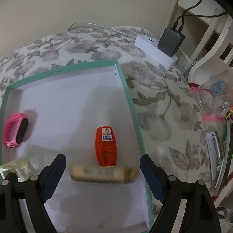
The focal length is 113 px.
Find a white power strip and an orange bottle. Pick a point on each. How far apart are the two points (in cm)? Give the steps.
White power strip: pixel (154, 49), depth ≈ 20.4 cm
Orange bottle: pixel (105, 146), depth ≈ 13.8 cm
Gap across the image ≈ 24.2 cm
Depth gap = 20.4 - 13.8 = 6.6 cm
Straight-line distance = √(gap across the image² + depth gap²) = √(24.2² + 6.6²) = 25.1 cm
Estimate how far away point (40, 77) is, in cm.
17.6
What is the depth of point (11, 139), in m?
0.159
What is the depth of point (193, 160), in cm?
15.1
